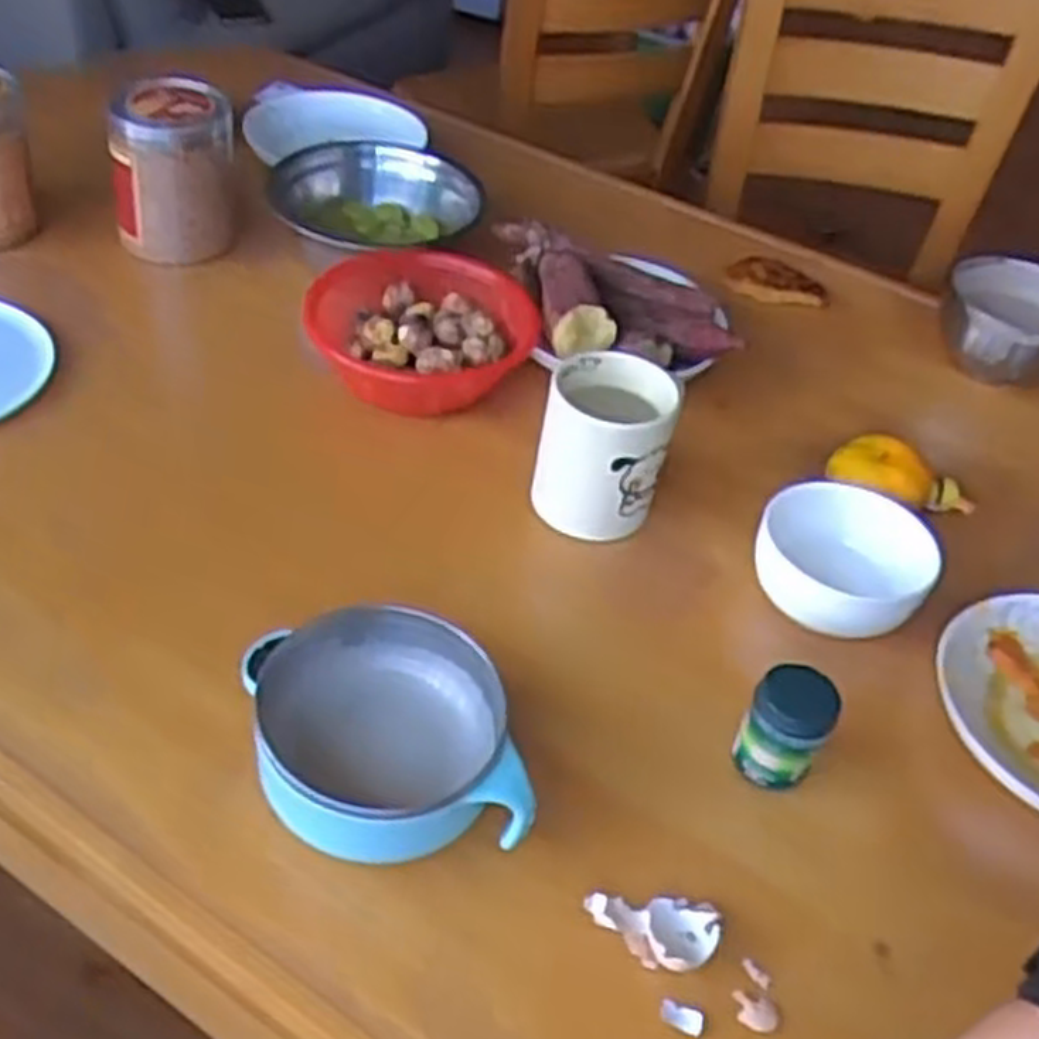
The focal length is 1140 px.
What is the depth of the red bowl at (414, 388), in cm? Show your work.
Edge pixels: (301, 323), (541, 323)
True size ≈ 18.6 cm
Size in pixels = 541 - 301 = 240 px
Depth = focal length · true size / size in pixels = 1140 · 18.6 / 240 = 88.3 cm
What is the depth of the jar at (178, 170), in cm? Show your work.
Edge pixels: (170, 75), (170, 265)
True size ≈ 15.9 cm
Size in pixels = 265 - 75 = 190 px
Depth = focal length · true size / size in pixels = 1140 · 15.9 / 190 = 95.4 cm
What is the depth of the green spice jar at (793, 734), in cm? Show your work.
Edge pixels: (815, 668), (756, 785)
True size ≈ 7.1 cm
Size in pixels = √((815 - 756)² + (785 - 668)²) = 131 px
Depth = focal length · true size / size in pixels = 1140 · 7.1 / 131 = 61.8 cm
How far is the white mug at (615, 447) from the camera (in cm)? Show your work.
Edge pixels: (628, 353), (575, 539)
True size ≈ 13.1 cm
Size in pixels = √((628 - 575)² + (539 - 353)²) = 193 px
Depth = focal length · true size / size in pixels = 1140 · 13.1 / 193 = 77.4 cm
